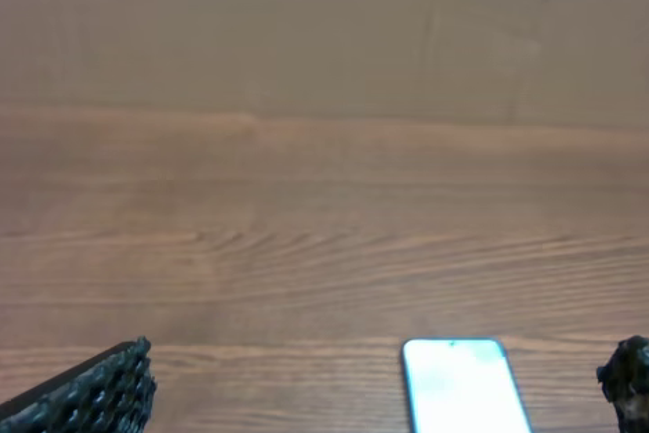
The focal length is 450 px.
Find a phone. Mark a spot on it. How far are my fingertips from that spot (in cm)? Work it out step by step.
Where the fingertips would meet: pixel (362, 367), depth ≈ 9.5 cm
Phone: pixel (468, 410), depth ≈ 29.2 cm
Ahead = object depth − fingertip depth = 29.2 − 9.5 = 19.7 cm
Right of the fingertips ≈ 6.7 cm
Down from the fingertips ≈ 9.8 cm
Distance = √(ahead² + right² + down²) = √(19.7² + 6.7² + 9.8²) = 23.0 cm
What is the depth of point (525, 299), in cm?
38.7
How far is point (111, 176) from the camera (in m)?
0.47
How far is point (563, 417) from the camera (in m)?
0.30
